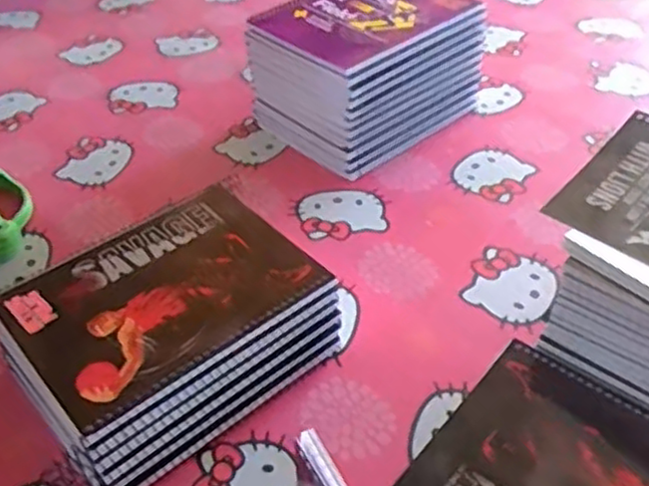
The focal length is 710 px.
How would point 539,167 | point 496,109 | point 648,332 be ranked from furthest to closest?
point 496,109
point 539,167
point 648,332

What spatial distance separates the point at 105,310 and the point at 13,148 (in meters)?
0.363

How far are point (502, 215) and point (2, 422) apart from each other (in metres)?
0.454

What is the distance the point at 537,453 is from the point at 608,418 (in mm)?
54

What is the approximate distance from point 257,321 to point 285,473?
10.2cm

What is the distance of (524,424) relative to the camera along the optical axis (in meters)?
0.447

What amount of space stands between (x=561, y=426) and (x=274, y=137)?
43.7 centimetres

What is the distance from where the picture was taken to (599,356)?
46.0 cm

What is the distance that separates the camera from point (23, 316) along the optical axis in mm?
480

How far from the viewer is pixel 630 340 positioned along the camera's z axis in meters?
0.447

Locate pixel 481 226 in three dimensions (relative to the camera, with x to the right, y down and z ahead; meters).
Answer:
(0.143, -0.015, 0.648)

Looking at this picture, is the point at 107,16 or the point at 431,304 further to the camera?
the point at 107,16

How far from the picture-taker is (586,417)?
0.448m

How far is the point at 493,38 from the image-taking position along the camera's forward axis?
920mm

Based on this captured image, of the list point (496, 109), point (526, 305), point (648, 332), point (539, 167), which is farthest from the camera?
point (496, 109)

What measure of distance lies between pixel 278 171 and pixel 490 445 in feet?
1.241

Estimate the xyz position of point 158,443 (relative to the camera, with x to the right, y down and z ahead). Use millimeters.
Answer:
(-107, 129, 453)

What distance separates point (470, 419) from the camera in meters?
0.450

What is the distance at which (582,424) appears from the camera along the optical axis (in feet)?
1.457

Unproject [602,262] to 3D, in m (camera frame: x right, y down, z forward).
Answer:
(0.176, 0.012, 0.450)

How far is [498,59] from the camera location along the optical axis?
2.879ft

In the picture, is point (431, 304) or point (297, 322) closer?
point (297, 322)
